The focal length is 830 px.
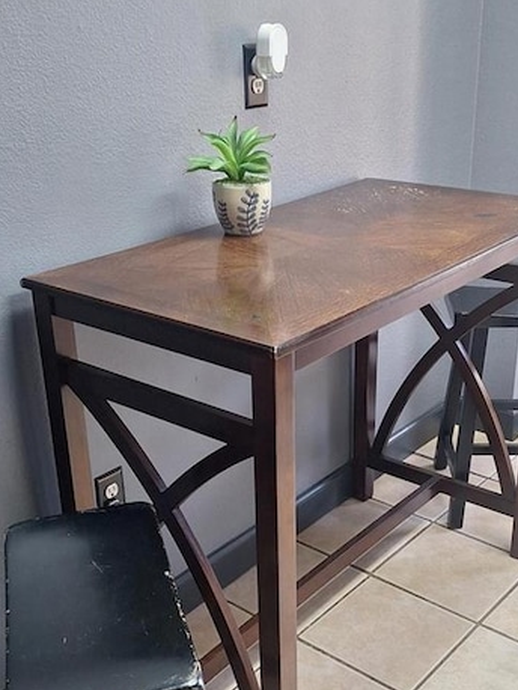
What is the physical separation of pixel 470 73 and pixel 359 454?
114 centimetres

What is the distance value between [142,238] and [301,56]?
61 cm

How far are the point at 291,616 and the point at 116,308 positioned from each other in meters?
0.57

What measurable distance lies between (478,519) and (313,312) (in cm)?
131

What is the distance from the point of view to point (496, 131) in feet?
8.12

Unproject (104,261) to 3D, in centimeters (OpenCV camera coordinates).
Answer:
(-28, -15, 153)

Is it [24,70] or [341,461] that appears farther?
[341,461]

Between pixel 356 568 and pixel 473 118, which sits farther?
pixel 473 118

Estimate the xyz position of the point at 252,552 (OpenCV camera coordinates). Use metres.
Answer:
(-0.02, 0.53, 2.09)

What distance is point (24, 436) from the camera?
5.05 ft

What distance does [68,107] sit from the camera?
58.0 inches

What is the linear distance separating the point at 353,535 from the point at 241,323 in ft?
3.94

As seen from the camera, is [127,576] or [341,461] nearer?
[127,576]

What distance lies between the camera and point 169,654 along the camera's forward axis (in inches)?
40.4

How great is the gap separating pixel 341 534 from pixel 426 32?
1363 millimetres

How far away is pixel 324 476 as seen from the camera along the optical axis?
7.64 feet

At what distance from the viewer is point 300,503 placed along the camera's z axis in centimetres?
224

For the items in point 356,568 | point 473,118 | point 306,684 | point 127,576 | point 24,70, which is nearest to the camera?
point 127,576

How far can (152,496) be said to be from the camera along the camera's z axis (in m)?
1.47

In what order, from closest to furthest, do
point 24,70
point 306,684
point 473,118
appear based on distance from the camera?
point 24,70
point 306,684
point 473,118

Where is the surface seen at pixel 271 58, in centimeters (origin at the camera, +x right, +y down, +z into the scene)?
(3, -58, 173)

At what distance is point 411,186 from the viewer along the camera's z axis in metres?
2.08

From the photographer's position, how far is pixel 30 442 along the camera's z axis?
5.09 feet
